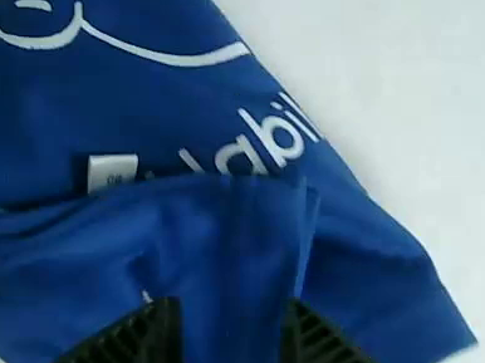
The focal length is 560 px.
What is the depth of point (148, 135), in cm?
16.2
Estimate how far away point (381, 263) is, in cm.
16.9
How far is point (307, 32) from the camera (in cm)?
19.5
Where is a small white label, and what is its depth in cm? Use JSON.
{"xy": [106, 175], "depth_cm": 16.0}
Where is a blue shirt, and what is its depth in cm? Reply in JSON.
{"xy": [113, 86], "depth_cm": 16.3}
